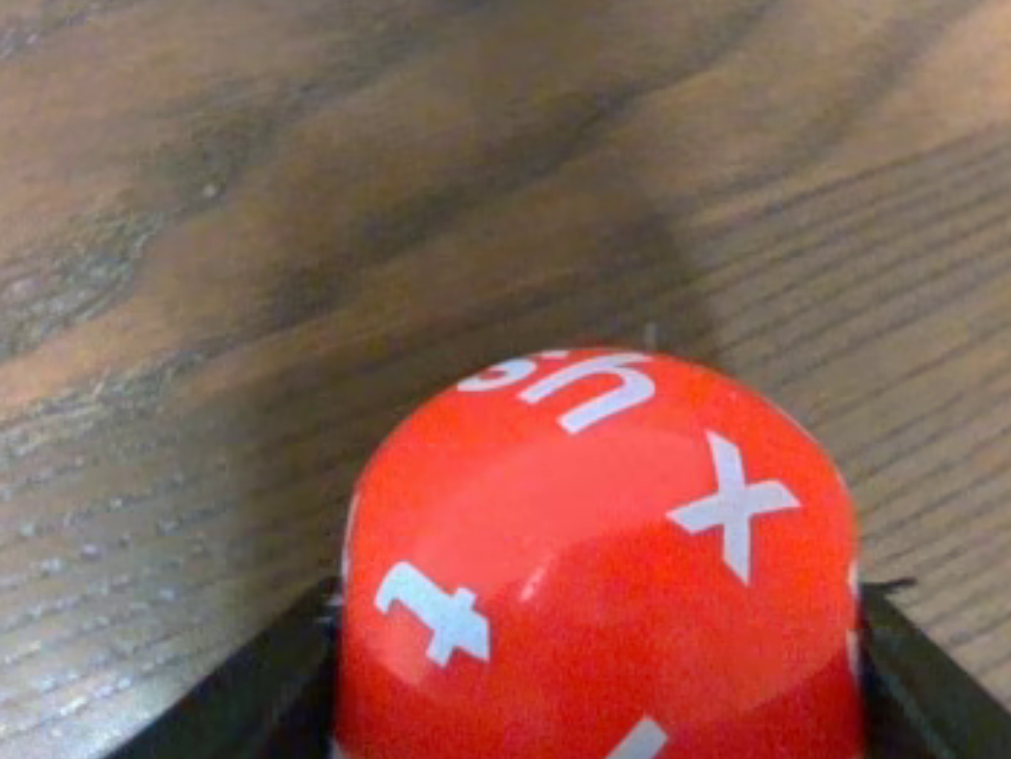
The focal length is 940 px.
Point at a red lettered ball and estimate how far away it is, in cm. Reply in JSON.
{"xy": [601, 688], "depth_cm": 7.0}
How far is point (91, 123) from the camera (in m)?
0.127
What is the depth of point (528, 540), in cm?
7.4
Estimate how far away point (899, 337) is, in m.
0.143
